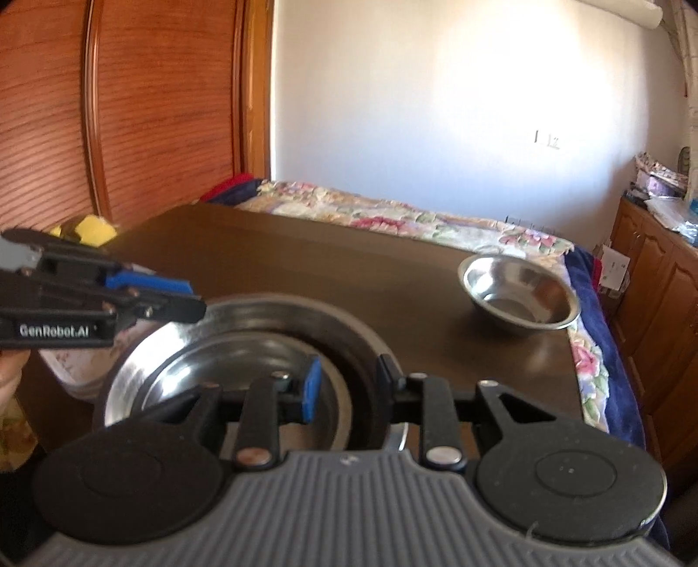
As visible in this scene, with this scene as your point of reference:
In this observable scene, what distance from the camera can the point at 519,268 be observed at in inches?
12.47

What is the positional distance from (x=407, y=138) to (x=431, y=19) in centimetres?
84.8

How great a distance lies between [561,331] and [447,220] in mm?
1071

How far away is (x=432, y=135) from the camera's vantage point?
183.3 cm

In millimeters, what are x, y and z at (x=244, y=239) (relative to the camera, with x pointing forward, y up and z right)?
(439, 68, -155)

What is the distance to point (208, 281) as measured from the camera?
34.3 centimetres

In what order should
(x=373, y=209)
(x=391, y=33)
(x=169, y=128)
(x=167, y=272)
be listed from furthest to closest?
(x=391, y=33) > (x=373, y=209) > (x=169, y=128) > (x=167, y=272)

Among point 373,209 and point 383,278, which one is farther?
point 373,209

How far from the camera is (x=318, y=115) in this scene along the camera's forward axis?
2044 mm

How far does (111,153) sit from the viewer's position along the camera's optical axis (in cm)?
74.2

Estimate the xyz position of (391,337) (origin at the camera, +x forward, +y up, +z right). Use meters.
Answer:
(0.281, -0.045, 0.034)

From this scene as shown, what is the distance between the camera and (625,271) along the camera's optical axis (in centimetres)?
131.6

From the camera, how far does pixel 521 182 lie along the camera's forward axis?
5.719 ft

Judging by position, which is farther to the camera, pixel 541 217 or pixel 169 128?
pixel 541 217

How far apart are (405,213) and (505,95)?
1102mm

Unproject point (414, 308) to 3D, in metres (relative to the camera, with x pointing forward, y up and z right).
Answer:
(0.319, -0.022, 0.062)

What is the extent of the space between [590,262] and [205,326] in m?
1.341

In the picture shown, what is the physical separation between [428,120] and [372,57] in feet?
1.869

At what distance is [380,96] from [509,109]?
0.828 m

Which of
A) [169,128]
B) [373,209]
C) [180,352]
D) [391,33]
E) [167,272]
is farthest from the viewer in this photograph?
[391,33]

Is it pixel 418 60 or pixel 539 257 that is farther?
pixel 418 60

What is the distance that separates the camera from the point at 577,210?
164.7cm

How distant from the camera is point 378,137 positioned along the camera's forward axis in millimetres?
1974
